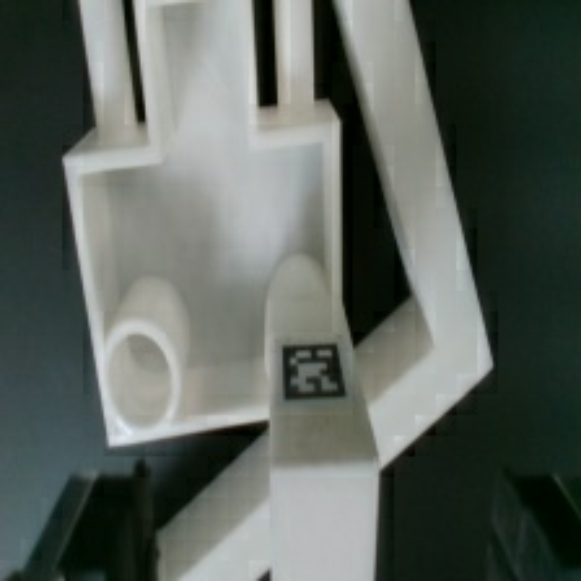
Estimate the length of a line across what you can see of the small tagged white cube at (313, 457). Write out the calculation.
True size ≈ 3.0 cm
Endpoints: (271, 457), (377, 457)
Size in pixels = 377 - 271 = 106 px
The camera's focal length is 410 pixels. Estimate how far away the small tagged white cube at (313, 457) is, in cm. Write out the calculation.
Depth = focal length × true size / size in pixels = 410 × 3.0 / 106 = 11.6 cm
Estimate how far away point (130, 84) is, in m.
0.160
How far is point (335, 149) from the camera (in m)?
0.157
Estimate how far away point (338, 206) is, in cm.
16.3
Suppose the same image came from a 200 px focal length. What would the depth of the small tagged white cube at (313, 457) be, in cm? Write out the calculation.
Depth = focal length × true size / size in pixels = 200 × 3.0 / 106 = 5.7 cm
